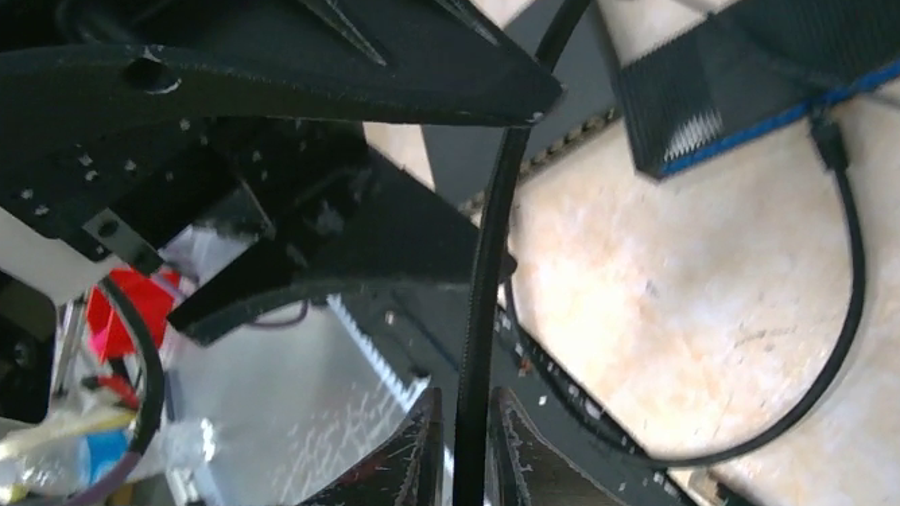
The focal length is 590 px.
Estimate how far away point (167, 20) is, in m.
0.119
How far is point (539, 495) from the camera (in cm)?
7.9
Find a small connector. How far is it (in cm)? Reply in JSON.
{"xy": [825, 128], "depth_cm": 27.2}
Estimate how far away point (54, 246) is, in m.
0.173
